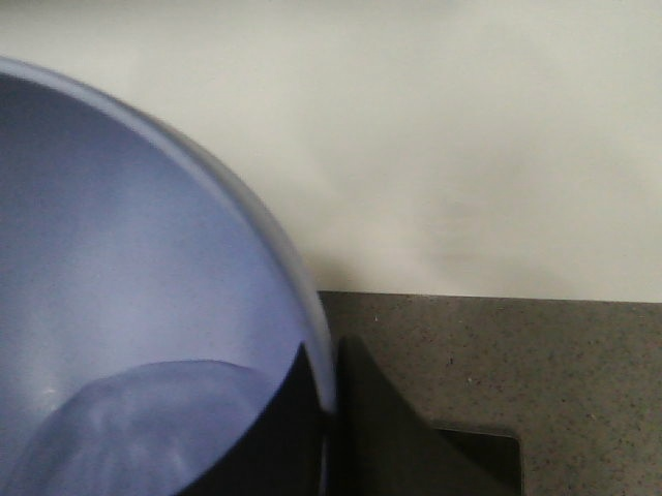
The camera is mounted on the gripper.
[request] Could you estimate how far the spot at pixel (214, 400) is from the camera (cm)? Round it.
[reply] roughly 16 cm
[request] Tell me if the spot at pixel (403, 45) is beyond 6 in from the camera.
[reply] yes
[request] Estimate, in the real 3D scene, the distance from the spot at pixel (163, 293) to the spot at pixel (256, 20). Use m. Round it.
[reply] roughly 0.16 m
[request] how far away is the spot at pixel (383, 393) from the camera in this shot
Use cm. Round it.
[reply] roughly 9 cm
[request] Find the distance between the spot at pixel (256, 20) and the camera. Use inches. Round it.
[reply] roughly 10 in
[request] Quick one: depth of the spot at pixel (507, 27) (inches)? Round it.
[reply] roughly 10 in
